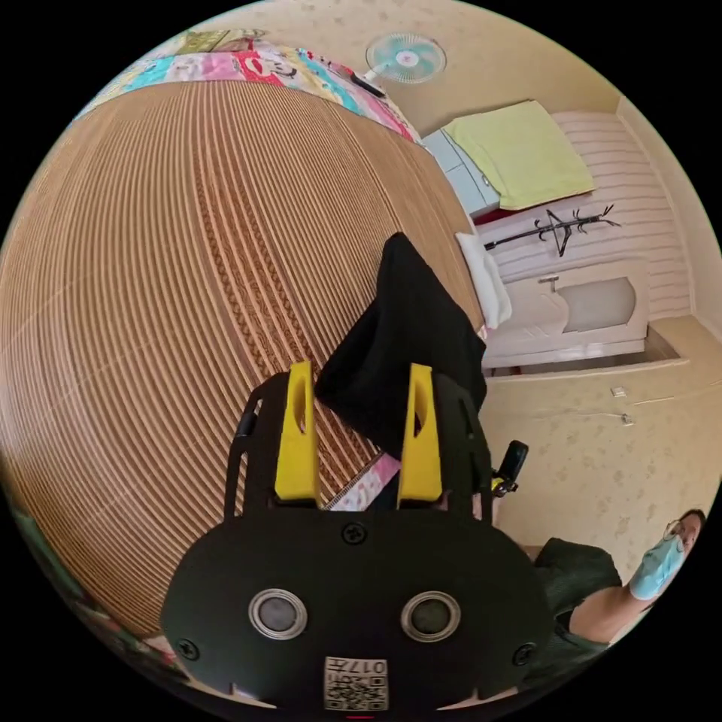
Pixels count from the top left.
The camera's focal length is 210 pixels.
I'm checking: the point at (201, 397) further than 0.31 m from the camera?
No
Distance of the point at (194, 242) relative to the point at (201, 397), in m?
About 0.153 m, straight-line.
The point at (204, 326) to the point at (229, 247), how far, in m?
approx 0.089 m
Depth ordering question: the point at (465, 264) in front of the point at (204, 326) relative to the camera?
No
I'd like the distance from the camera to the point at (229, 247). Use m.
Estimated at 0.175 m.
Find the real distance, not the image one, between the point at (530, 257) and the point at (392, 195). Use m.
They're about 2.038 m apart.
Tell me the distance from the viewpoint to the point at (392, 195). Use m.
Approximately 0.391 m.
